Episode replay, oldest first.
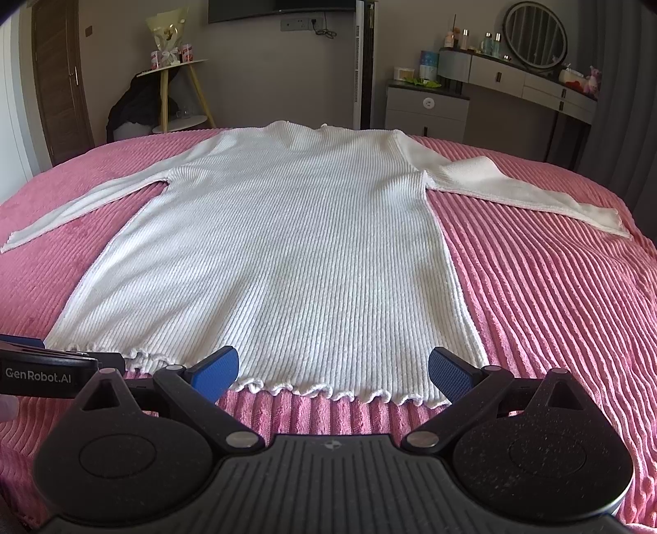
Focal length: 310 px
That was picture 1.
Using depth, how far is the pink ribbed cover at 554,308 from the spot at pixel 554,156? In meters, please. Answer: 1.91
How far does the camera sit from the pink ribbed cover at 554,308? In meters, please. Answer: 0.25
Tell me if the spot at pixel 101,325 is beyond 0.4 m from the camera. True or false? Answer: false
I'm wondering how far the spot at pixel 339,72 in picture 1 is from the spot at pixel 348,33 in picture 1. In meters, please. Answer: 0.27
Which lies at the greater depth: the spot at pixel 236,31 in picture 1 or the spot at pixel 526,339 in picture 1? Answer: spot at pixel 236,31 in picture 1
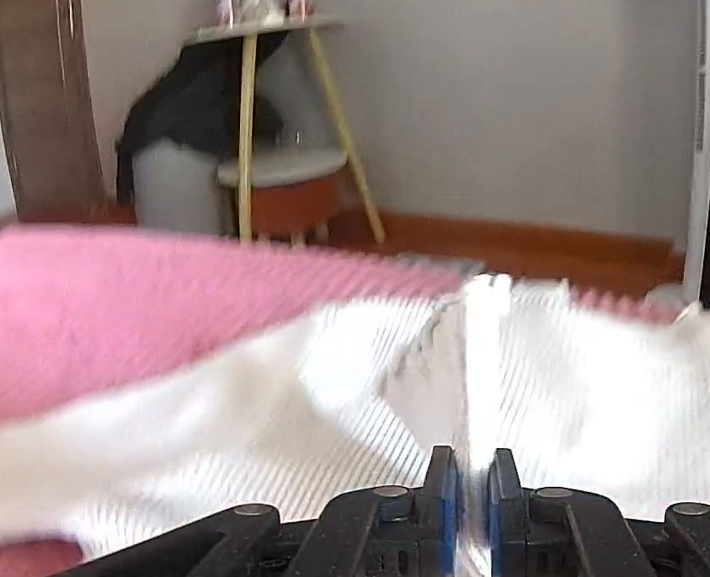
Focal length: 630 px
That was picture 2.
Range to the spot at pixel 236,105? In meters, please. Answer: 1.88
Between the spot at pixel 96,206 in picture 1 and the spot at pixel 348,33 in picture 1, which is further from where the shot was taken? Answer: spot at pixel 348,33 in picture 1
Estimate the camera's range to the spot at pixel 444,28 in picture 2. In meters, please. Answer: 1.67
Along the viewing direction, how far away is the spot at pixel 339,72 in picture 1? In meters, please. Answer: 1.54
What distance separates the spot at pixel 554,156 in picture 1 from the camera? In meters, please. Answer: 1.48
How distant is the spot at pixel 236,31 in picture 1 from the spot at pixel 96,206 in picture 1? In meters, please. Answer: 1.75
